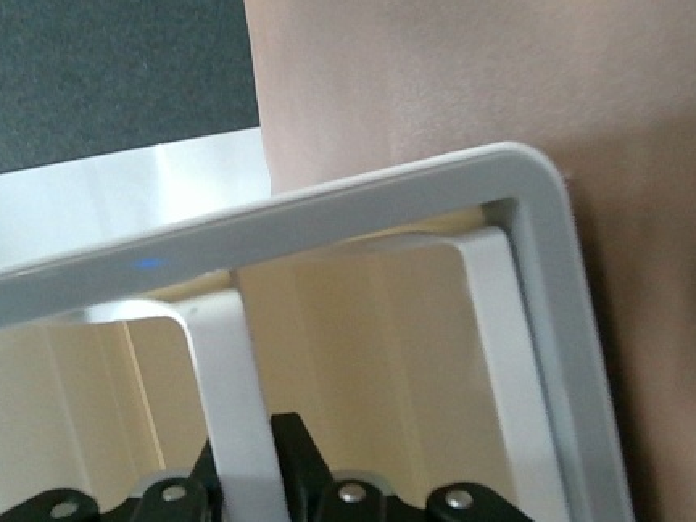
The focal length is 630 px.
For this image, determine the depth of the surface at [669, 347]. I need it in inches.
5.7 in
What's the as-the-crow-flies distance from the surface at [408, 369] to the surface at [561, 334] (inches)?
2.1 in
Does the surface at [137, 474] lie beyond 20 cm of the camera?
yes
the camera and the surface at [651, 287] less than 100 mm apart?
no
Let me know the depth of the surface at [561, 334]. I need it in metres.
0.153 m
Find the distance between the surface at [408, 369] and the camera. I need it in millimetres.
193 mm
